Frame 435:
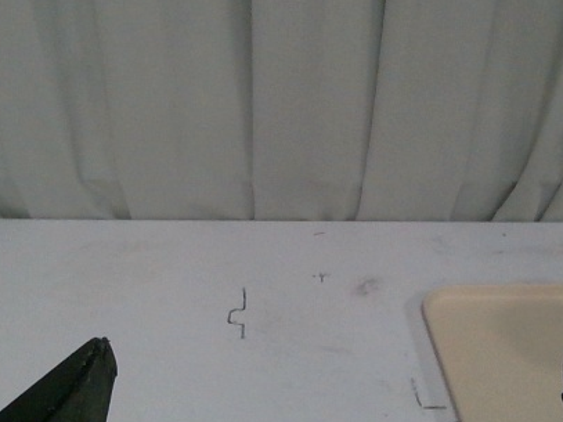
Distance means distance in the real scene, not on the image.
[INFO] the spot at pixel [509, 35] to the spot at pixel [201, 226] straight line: 14.6 in
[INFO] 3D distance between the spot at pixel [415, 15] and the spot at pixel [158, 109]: 10.1 in
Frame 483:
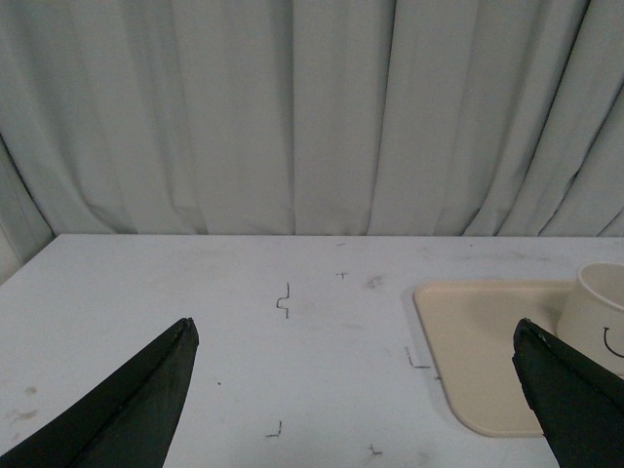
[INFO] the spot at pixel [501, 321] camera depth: 18.6 in
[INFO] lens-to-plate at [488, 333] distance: 17.9 in
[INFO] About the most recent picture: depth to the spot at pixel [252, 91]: 19.4 in
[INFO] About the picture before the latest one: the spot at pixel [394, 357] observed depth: 17.9 in
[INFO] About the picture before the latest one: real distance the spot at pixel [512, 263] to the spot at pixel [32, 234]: 20.6 in
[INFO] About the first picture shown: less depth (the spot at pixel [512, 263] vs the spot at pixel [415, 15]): the spot at pixel [415, 15]
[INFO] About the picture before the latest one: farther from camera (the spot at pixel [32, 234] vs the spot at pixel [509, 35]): the spot at pixel [32, 234]
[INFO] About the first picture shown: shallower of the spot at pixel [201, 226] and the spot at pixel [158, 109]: the spot at pixel [158, 109]
